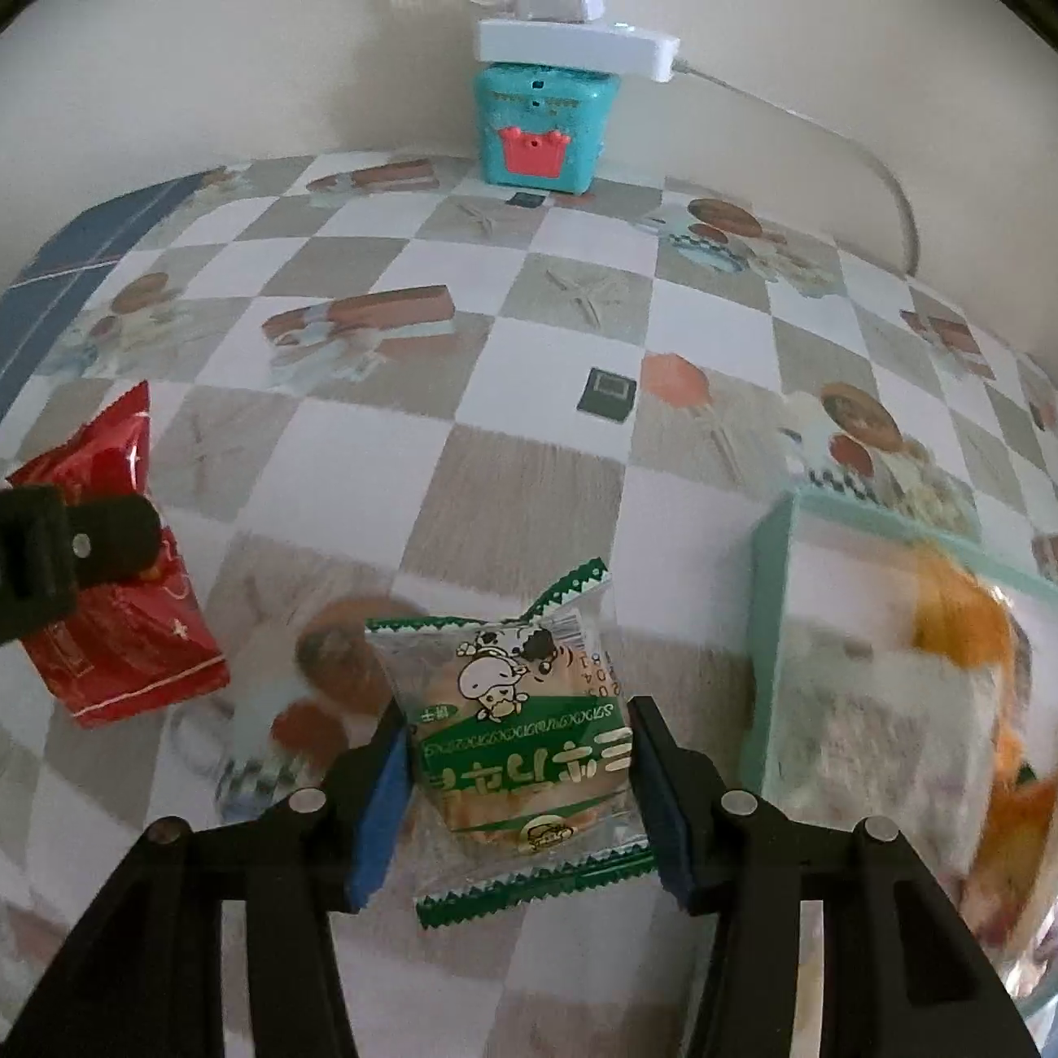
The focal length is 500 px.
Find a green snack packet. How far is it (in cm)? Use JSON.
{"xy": [520, 733], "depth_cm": 10.2}
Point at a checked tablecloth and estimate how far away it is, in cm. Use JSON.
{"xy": [508, 505], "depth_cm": 16.7}
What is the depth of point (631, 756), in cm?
10.4
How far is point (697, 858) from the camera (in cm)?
6.8
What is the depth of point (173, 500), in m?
0.16
